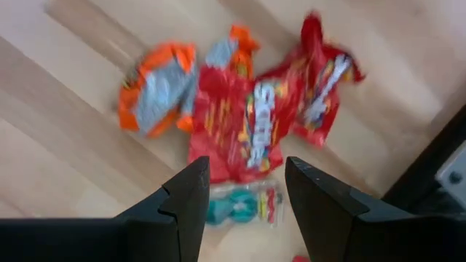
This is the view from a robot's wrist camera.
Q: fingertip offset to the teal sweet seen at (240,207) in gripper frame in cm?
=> 0.4 centimetres left; 6.1 centimetres down; 4.9 centimetres forward
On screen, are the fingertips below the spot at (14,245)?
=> no
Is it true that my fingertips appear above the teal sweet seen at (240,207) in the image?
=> yes
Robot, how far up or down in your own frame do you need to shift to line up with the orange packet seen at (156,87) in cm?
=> 2.8 centimetres up
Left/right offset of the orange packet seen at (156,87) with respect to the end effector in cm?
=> 5.8 centimetres left
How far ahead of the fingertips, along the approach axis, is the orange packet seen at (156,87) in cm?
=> 5.5 centimetres
